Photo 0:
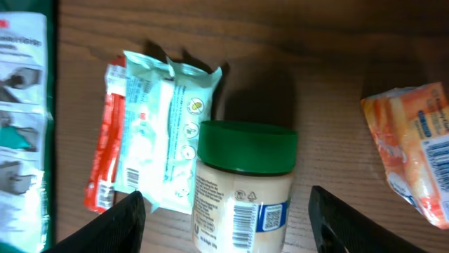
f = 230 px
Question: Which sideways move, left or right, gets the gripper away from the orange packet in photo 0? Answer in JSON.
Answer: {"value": "right"}

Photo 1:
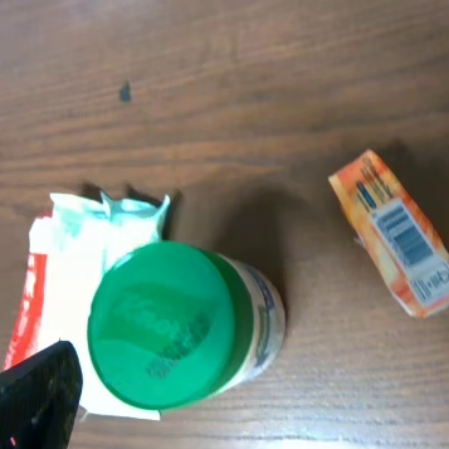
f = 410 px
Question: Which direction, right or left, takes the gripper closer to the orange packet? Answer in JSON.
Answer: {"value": "right"}

